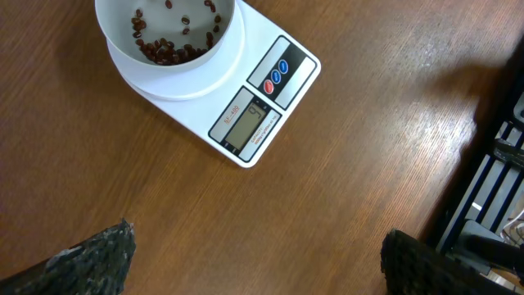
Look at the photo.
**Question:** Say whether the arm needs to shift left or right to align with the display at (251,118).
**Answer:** left

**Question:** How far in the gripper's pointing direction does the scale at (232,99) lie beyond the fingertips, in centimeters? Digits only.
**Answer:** 21.6

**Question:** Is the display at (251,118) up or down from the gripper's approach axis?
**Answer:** down

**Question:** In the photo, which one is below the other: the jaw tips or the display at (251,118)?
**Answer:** the jaw tips

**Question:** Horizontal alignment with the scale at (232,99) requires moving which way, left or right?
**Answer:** left

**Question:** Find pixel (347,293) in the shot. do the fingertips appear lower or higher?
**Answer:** higher

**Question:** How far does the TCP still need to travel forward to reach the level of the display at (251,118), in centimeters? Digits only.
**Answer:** 21.1

